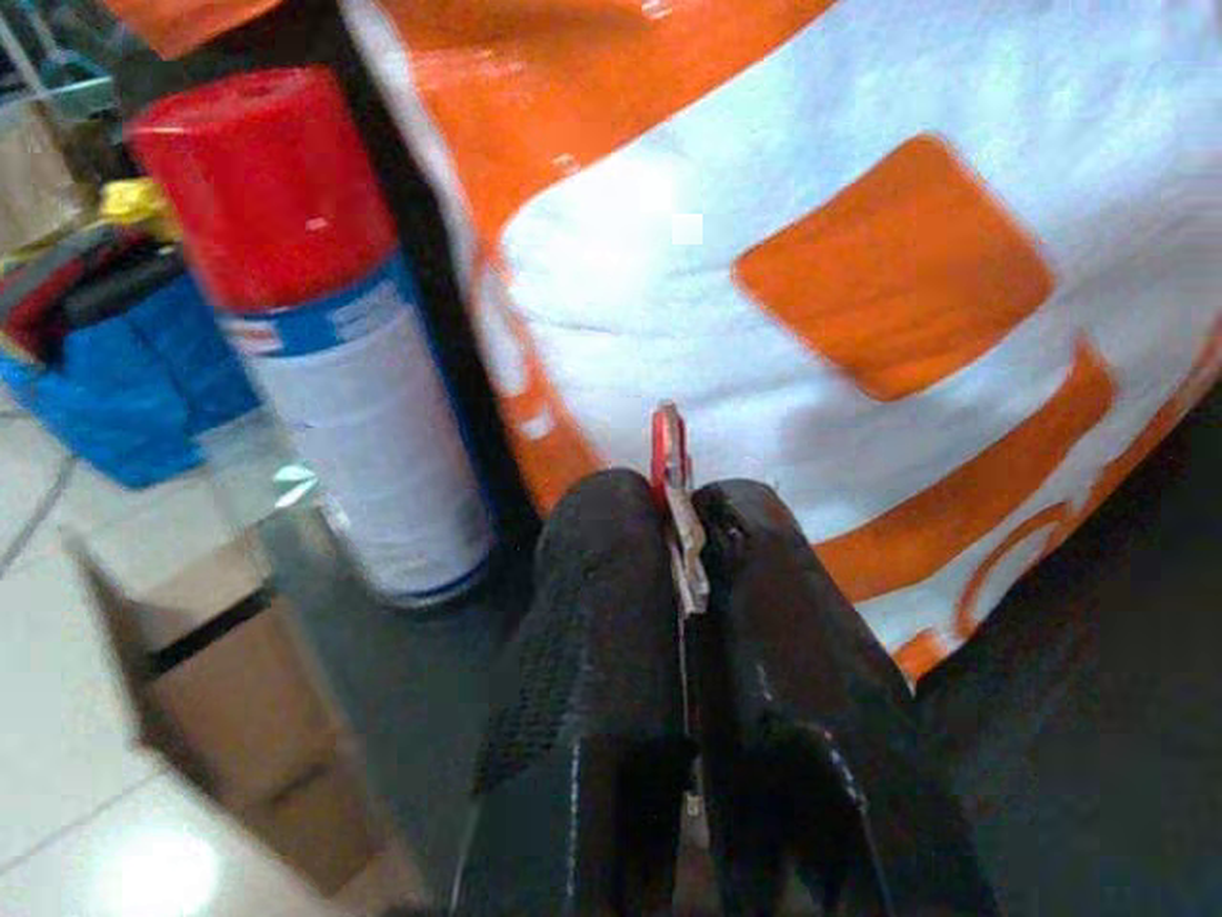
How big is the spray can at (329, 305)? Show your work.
True span ~ 19.4 cm
Edges: (218, 83), (469, 585)
Span in the image = sqrt((469 - 218)**2 + (585 - 83)**2) = 561 px
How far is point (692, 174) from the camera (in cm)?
15.6
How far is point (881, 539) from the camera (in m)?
0.212
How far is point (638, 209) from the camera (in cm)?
16.2
